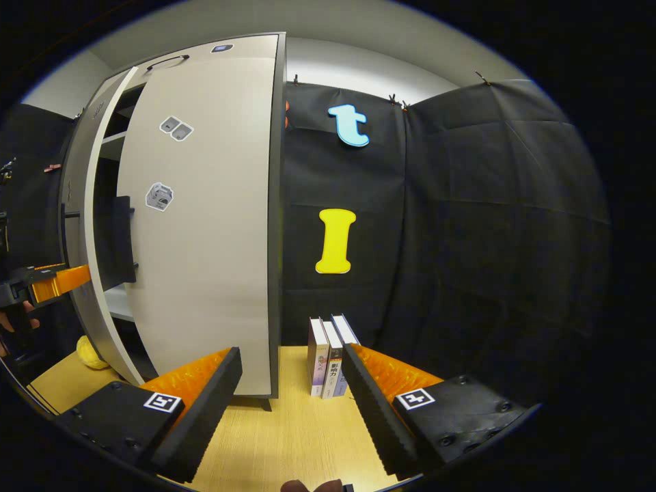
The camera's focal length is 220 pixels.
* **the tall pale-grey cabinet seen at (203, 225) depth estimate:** 27 cm
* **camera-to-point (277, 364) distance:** 36 cm
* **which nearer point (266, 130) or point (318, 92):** point (266, 130)
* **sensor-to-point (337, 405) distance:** 47 cm
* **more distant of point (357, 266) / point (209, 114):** point (357, 266)
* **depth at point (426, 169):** 86 cm
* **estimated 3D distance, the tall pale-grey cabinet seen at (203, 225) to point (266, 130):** 19 cm
